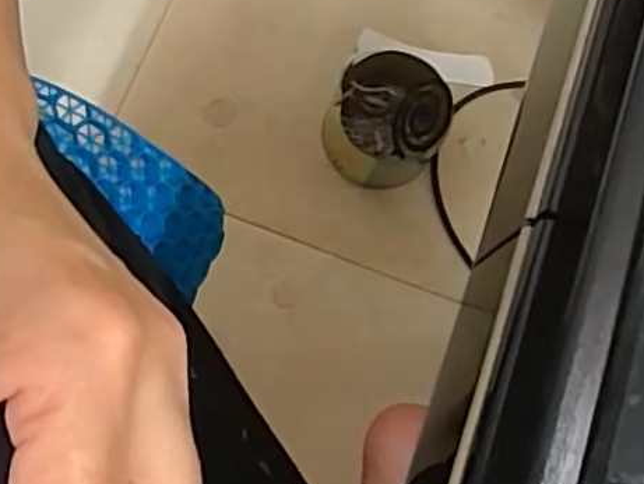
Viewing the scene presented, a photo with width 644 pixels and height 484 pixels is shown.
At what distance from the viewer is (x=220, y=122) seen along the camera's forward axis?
3.162ft

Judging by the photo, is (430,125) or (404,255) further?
(404,255)

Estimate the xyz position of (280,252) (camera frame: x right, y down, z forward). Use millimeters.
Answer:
(-49, 12, 941)

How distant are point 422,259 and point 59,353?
2.638 feet

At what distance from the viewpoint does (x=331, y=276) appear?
3.068ft

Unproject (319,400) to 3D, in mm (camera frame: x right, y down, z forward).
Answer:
(-3, 170, 880)

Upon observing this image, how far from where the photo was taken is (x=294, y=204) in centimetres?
95.4

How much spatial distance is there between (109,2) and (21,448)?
92.3 cm

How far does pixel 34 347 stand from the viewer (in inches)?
5.89

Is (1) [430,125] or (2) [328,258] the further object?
(2) [328,258]

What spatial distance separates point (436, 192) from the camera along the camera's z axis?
3.155 feet

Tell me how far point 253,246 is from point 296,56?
24.2 centimetres

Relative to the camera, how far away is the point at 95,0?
3.235 ft

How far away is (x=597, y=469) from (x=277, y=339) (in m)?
0.75

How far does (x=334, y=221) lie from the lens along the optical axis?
95.1cm

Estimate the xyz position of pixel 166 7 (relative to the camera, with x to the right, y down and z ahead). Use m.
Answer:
(-0.190, -0.287, 0.979)

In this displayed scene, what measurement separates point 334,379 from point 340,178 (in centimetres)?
23.5

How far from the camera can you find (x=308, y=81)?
98.0 centimetres

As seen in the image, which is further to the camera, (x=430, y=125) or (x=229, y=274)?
(x=229, y=274)

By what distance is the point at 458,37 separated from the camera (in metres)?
1.01
